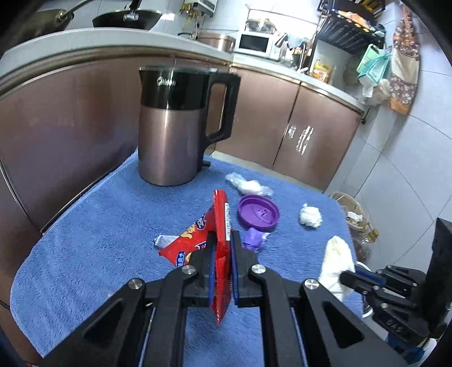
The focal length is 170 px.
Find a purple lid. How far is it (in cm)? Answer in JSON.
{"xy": [258, 212], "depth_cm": 34.1}
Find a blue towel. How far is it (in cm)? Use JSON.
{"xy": [99, 245], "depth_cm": 21.8}
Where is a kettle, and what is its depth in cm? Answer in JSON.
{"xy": [173, 140], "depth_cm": 30.7}
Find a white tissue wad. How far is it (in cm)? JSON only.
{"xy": [310, 214], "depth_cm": 32.7}
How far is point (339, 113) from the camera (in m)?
0.827
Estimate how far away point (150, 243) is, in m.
0.249
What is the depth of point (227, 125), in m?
0.354
